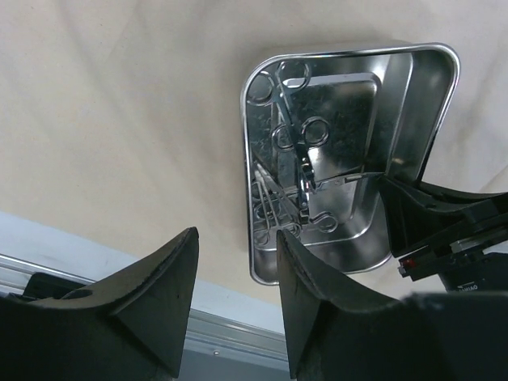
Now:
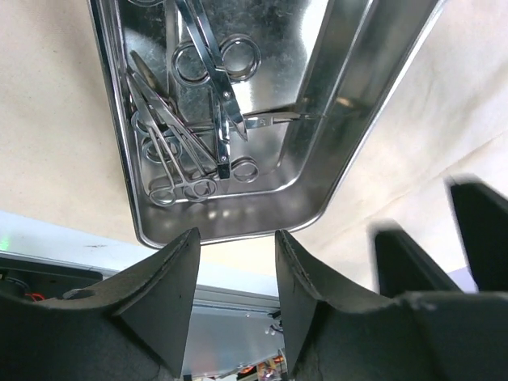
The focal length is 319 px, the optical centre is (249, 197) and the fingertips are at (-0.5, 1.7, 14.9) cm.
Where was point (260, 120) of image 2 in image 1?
[335, 181]
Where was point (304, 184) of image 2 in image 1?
[375, 231]
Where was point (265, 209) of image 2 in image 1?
[345, 253]
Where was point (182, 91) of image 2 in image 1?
[280, 169]
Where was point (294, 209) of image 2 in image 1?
[369, 253]
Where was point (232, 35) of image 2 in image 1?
[311, 117]
